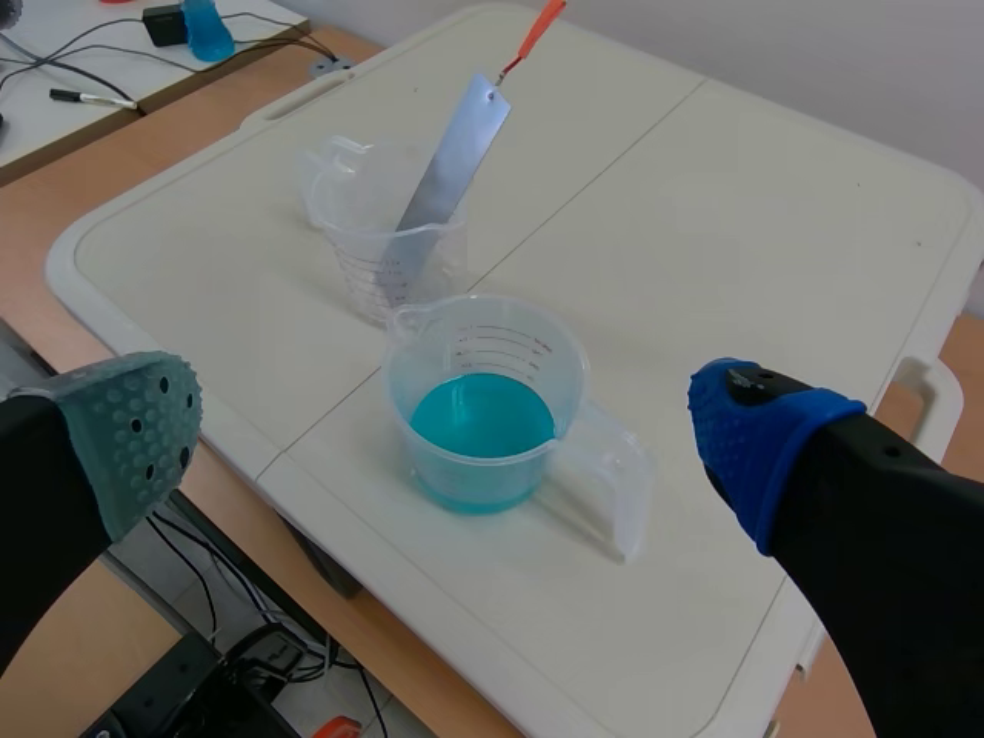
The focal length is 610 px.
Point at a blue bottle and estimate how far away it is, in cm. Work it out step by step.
Pixel: (209, 39)
Edge pixels: (188, 33), (224, 26)
Size in pixels = √((224 − 188)² + (33 − 26)²) = 37 px
Real size ≈ 5.7 cm
Distance = focal length × real size ÷ size in pixels = 610 × 5.7 ÷ 37 = 94.0 cm
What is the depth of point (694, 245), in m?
0.45
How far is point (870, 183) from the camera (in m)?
0.50
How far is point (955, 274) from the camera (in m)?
0.44
